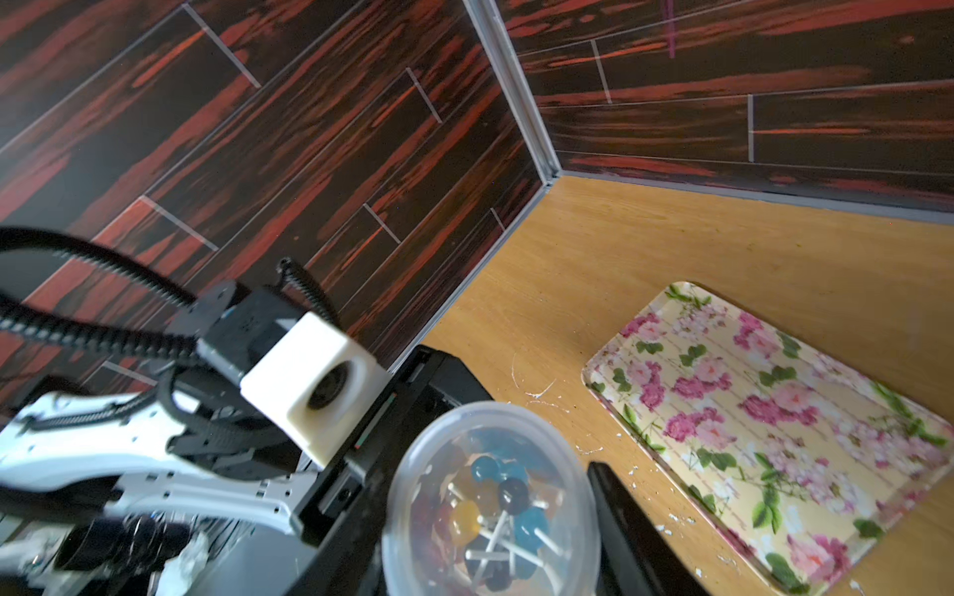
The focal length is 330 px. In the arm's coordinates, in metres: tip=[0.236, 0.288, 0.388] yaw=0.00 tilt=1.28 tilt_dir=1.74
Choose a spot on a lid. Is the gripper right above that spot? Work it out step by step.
Lid: at (491, 412)
Spot straight below the gripper: below the picture
Gap right in the picture ≈ 0.008 m
Gap up in the picture ≈ 0.014 m
Picture right, in the arm's axes = (cos(yaw), sin(yaw)) = (cos(0.00), sin(0.00)) = (1.000, 0.000)
Picture up, in the arm's axes = (-sin(yaw), cos(yaw)) = (0.000, 1.000)
Move = gap right × picture right + gap up × picture up = 0.008 × (1.000, 0.000) + 0.014 × (0.000, 1.000) = (0.008, 0.014) m
Target = tip + move = (0.236, 0.288) + (0.008, 0.014) = (0.244, 0.302) m
Length of the move = √(0.008² + 0.014²) = 0.016 m
Lined up (within 0.02 m)? 0.016 < 0.02, so yes
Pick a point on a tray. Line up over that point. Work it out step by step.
Tray: at (774, 412)
Spot straight below the gripper: below the picture
Gap right in the picture ≈ 0.161 m
Gap up in the picture ≈ 0.142 m
Picture right, in the arm's axes = (cos(yaw), sin(yaw)) = (cos(0.00), sin(0.00)) = (1.000, 0.000)
Picture up, in the arm's axes = (-sin(yaw), cos(yaw)) = (0.000, 1.000)
Move = gap right × picture right + gap up × picture up = 0.161 × (1.000, 0.000) + 0.142 × (0.000, 1.000) = (0.161, 0.142) m
Target = tip + move = (0.236, 0.288) + (0.161, 0.142) = (0.397, 0.430) m
Length of the move = √(0.161² + 0.142²) = 0.215 m
Already lined up (within 0.02 m)? 0.215 ≥ 0.02, so no
